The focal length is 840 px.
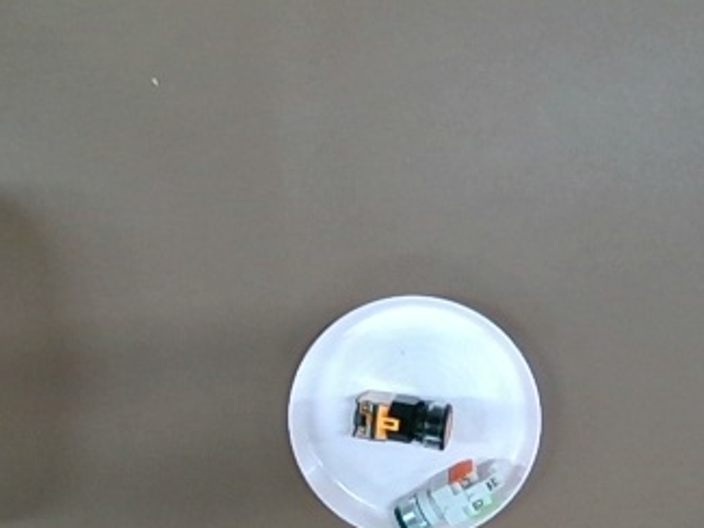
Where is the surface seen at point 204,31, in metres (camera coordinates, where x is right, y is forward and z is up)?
(-0.102, 0.621, 0.162)

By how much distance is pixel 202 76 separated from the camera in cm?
62.3

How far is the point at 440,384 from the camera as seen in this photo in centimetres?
61.3

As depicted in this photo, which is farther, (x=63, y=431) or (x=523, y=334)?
(x=63, y=431)

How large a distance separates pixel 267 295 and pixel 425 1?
9.32 inches

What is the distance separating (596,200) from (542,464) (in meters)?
0.20

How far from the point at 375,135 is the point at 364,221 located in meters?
0.06

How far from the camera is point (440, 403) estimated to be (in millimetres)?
614

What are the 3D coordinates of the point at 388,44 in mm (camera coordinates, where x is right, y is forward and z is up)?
(27, 604, 153)

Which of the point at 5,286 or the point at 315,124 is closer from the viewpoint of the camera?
the point at 315,124

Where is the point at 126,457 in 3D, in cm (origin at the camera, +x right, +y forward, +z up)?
(-17.2, 65.1, -15.0)

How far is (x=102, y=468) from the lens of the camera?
0.65 meters

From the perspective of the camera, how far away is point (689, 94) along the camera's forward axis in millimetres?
577

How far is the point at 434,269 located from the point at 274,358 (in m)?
0.14

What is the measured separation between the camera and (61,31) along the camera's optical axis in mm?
635

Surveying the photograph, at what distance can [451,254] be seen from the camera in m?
0.61

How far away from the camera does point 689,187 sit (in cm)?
58.1

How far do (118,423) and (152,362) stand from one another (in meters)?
0.06

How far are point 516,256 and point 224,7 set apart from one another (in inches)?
10.65

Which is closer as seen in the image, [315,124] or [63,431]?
[315,124]

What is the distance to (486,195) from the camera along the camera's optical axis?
1.974 feet
